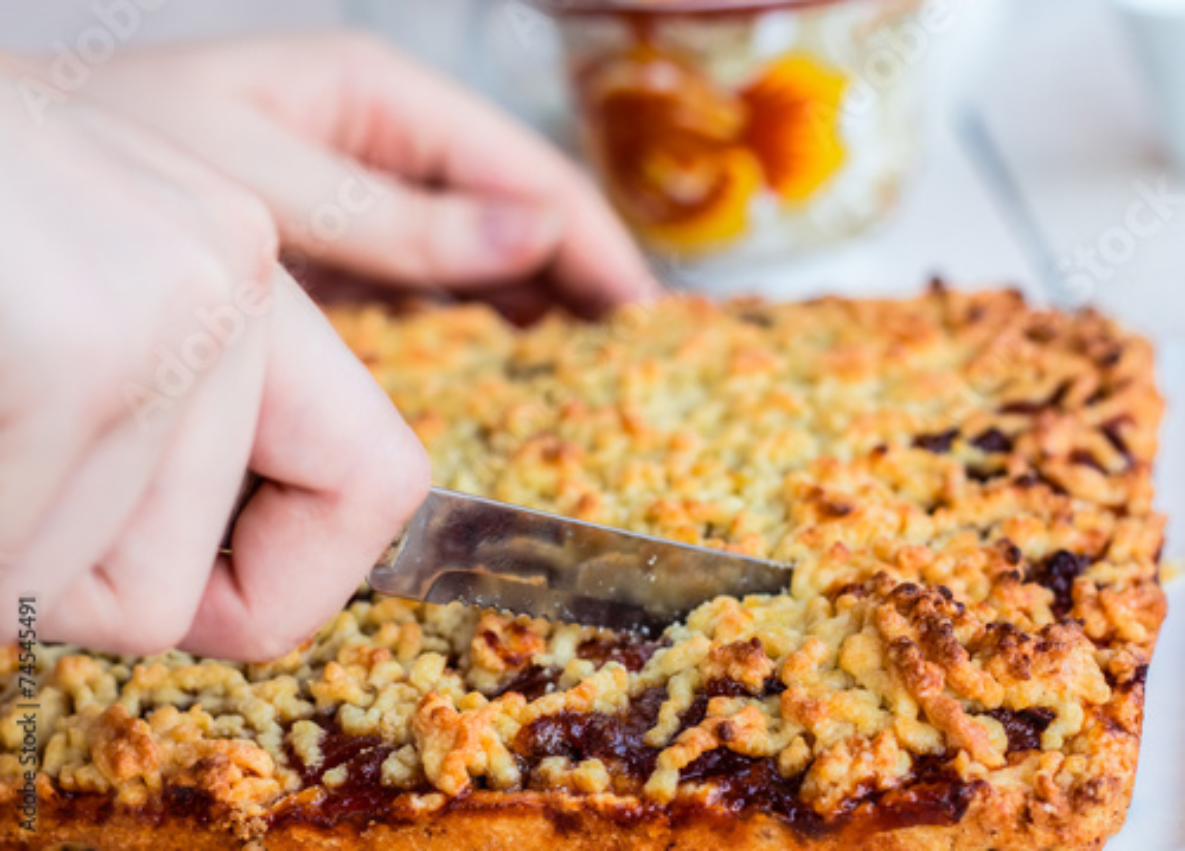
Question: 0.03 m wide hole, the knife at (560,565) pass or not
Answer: Yes

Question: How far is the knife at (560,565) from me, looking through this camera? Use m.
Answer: 0.411

